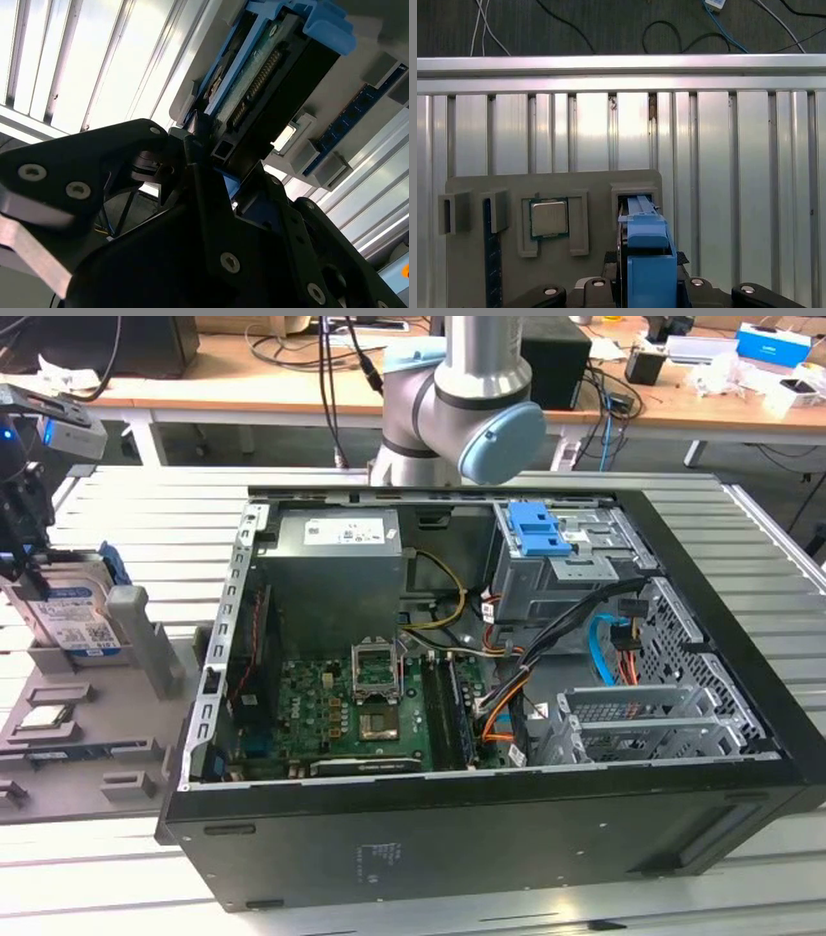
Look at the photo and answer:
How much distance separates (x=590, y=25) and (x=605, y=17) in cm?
7.1

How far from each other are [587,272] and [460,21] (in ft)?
4.132

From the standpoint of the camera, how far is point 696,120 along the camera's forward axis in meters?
0.281

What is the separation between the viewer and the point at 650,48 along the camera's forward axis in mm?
1126

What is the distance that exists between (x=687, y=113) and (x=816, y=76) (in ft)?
0.455

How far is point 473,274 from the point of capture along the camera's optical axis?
0.871ft

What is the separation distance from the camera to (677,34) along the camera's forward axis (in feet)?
3.697

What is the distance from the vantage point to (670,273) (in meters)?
0.118

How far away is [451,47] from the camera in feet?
3.744

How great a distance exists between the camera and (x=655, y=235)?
12.4 centimetres

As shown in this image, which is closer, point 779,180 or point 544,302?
point 544,302

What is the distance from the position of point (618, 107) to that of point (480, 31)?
3.696 ft

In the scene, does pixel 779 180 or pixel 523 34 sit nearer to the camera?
pixel 779 180

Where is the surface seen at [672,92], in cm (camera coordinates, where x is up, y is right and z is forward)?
(6.1, 5.1, 28.2)

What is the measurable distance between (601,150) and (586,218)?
6.7cm

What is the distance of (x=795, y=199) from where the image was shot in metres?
0.277

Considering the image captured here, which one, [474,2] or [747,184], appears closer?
[747,184]

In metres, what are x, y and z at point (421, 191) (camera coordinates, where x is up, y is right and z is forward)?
(-0.038, -0.199, 0.277)

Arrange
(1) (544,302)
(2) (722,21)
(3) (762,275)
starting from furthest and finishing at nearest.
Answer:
(2) (722,21)
(3) (762,275)
(1) (544,302)

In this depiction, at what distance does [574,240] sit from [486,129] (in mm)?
140

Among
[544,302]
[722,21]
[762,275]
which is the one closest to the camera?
[544,302]

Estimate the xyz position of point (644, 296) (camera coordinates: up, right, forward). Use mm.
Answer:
(-60, 10, 117)

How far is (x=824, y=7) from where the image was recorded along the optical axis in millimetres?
1149
